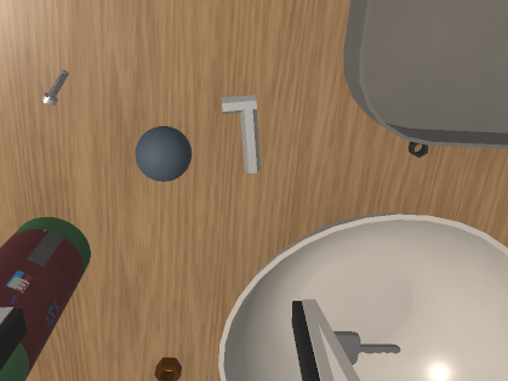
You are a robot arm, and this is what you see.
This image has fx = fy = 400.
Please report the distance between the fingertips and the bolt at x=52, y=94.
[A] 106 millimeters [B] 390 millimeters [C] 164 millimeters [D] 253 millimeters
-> C
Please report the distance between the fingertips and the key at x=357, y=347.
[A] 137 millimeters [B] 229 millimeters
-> B
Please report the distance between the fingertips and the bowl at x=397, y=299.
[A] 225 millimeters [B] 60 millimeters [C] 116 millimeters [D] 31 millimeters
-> A
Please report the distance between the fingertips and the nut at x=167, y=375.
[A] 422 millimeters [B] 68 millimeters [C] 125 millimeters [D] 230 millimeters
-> D
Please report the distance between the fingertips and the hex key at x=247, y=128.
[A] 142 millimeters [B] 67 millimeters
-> A
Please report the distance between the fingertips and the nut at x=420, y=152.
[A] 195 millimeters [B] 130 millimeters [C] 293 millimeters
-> A
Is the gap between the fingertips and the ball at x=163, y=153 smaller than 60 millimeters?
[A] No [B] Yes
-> A
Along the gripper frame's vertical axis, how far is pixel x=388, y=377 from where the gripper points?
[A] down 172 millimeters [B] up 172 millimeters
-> A
